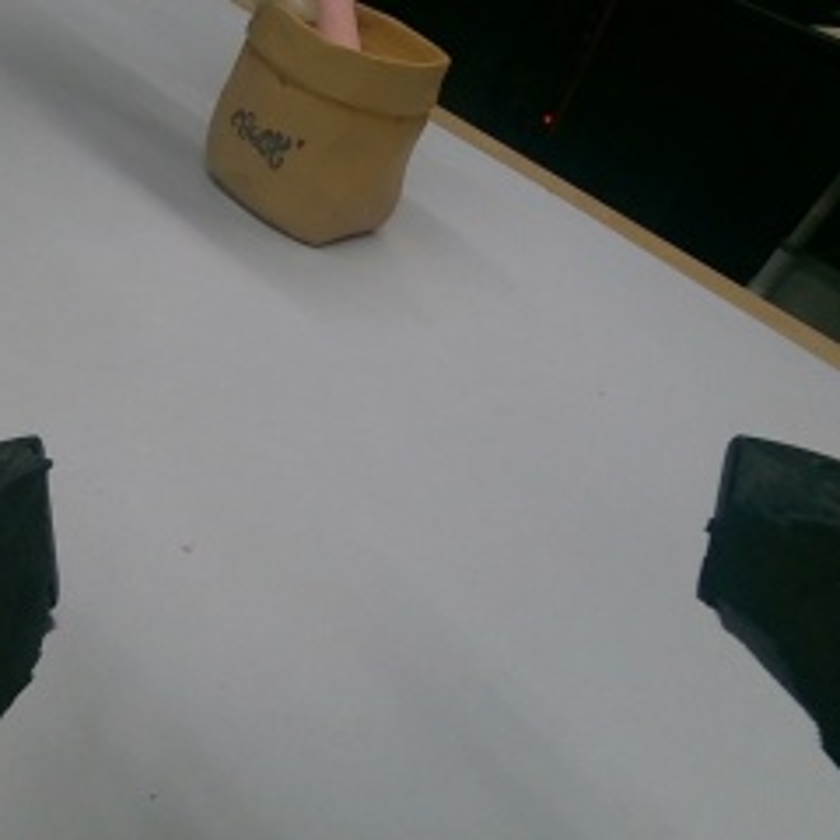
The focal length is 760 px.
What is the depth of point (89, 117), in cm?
34.3
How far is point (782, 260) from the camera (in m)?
1.496
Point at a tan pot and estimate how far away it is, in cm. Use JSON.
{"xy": [327, 106], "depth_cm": 27.7}
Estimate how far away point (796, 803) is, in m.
0.176
